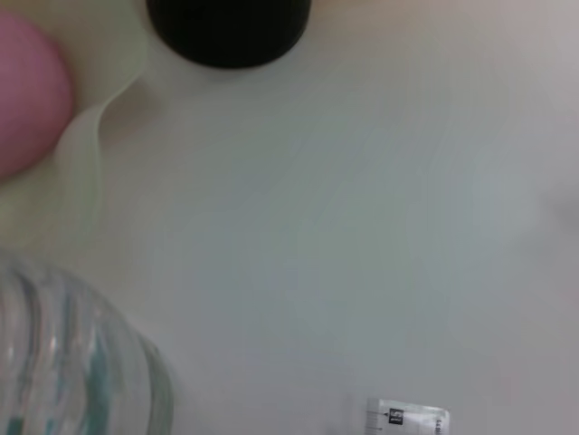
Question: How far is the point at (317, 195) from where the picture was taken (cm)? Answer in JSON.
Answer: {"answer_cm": 24.4}

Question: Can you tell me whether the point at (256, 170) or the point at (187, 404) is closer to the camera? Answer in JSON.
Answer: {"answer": "point at (187, 404)"}

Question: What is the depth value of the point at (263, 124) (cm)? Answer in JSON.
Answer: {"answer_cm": 25.3}

